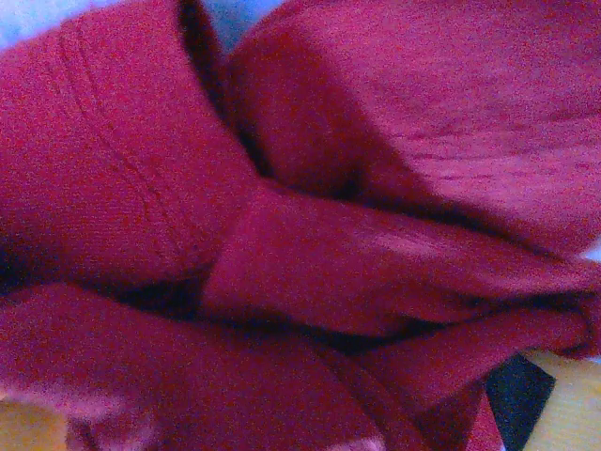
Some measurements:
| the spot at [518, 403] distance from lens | 8.3 cm. |
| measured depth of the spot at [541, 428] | 7.6 cm. |
